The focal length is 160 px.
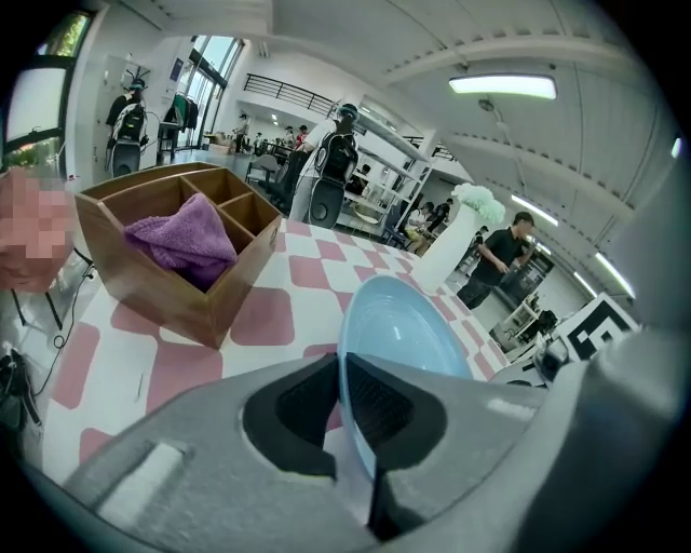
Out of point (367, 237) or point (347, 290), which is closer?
point (347, 290)

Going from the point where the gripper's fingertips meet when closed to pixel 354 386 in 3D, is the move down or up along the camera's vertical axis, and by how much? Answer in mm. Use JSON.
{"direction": "down", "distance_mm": 19}

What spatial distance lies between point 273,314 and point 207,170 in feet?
0.68

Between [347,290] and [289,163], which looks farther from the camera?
[289,163]

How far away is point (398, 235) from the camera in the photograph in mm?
2921

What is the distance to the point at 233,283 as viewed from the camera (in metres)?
0.13

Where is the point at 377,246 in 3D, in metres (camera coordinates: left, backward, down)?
(-0.120, -0.523, -0.089)

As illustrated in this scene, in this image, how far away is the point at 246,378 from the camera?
6.8 centimetres

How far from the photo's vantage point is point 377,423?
0.232 ft

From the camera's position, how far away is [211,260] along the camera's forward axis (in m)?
0.10

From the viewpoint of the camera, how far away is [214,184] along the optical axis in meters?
0.18

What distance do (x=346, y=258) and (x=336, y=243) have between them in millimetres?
65

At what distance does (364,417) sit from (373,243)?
0.49m

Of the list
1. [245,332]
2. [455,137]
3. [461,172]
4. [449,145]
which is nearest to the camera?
[245,332]

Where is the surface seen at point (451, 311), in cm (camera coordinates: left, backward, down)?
(-29.8, -38.4, 10.1)

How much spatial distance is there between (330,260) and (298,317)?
6.42 inches

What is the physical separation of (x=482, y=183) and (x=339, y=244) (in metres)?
5.57

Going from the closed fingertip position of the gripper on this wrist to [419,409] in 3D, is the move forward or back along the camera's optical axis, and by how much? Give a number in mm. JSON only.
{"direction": "back", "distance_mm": 61}

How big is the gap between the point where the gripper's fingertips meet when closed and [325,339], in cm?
8.3

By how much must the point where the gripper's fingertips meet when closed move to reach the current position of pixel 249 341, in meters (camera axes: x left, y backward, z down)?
(0.099, -0.035, 0.015)

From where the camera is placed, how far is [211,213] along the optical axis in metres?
0.10

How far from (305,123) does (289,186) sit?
144.59 inches

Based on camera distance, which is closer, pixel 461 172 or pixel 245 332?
pixel 245 332

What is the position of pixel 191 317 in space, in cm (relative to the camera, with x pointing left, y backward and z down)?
(11.2, -9.5, 3.2)

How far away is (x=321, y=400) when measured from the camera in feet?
0.28

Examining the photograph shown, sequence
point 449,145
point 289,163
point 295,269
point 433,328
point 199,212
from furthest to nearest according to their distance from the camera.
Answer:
point 449,145 → point 289,163 → point 295,269 → point 433,328 → point 199,212

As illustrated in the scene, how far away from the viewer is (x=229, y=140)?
3.34 m
